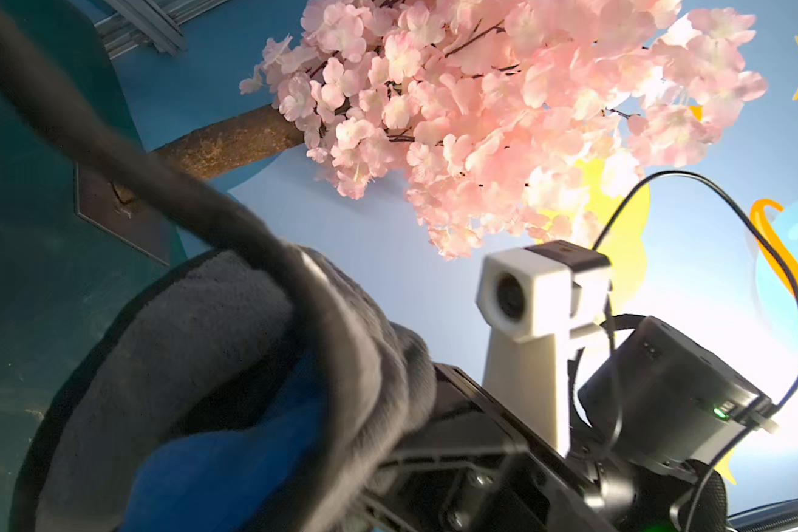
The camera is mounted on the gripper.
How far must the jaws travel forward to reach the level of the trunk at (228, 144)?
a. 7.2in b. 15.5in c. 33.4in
b
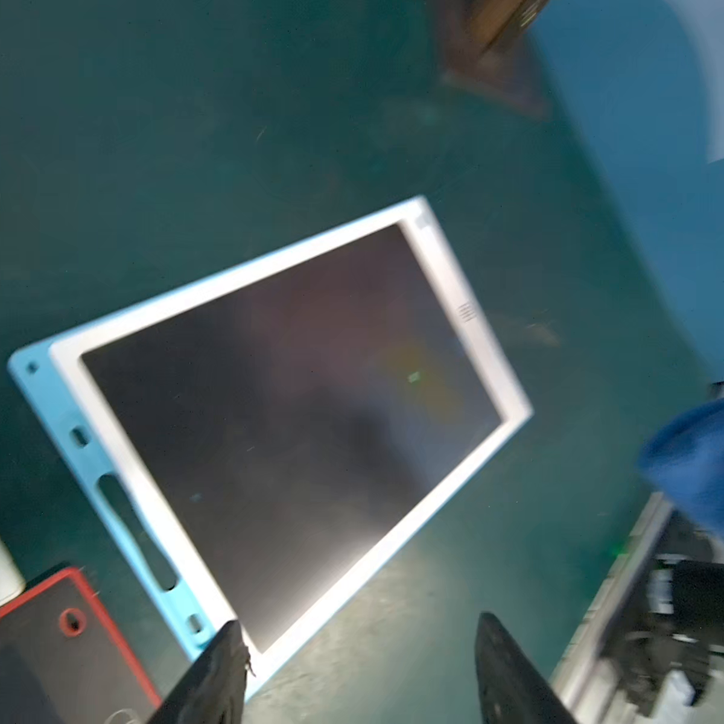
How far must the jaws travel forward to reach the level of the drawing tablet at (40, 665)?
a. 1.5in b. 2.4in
a
